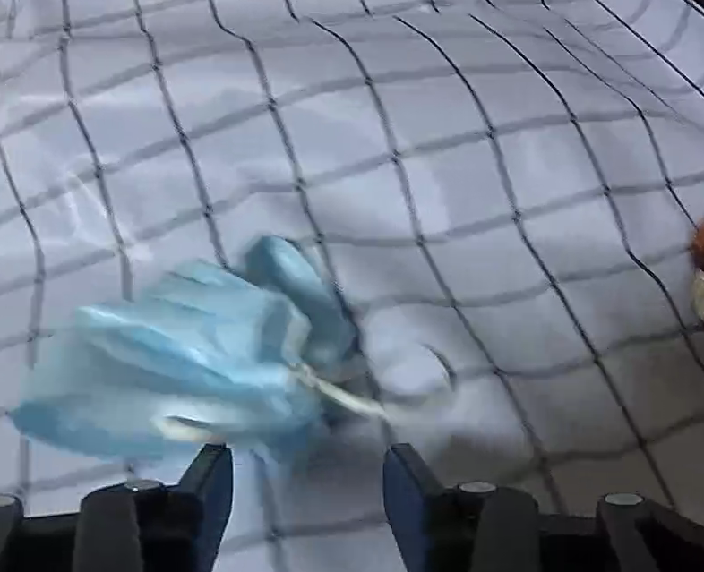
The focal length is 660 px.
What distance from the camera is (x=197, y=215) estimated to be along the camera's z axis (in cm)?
26.6

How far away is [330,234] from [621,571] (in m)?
0.19

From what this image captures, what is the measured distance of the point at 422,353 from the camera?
21.3cm

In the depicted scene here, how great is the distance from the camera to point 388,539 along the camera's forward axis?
0.589 ft

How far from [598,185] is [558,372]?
9.0 centimetres

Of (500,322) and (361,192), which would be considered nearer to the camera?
(500,322)

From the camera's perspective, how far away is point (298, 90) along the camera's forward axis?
261 mm

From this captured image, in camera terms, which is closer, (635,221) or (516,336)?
(516,336)

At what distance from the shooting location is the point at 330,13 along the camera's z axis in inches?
13.61

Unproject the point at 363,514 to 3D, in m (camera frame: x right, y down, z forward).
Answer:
(0.004, 0.066, 0.185)

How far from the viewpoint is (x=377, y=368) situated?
215 mm

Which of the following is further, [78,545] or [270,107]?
[270,107]

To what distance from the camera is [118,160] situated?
0.880ft

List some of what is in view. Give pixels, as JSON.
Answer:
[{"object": "crumpled light blue face mask", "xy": [194, 359]}]

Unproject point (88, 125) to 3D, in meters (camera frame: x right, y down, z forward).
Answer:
(-0.112, -0.069, 0.265)

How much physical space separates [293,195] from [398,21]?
4.67 inches

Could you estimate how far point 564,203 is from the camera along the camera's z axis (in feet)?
0.85

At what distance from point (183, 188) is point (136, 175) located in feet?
0.07
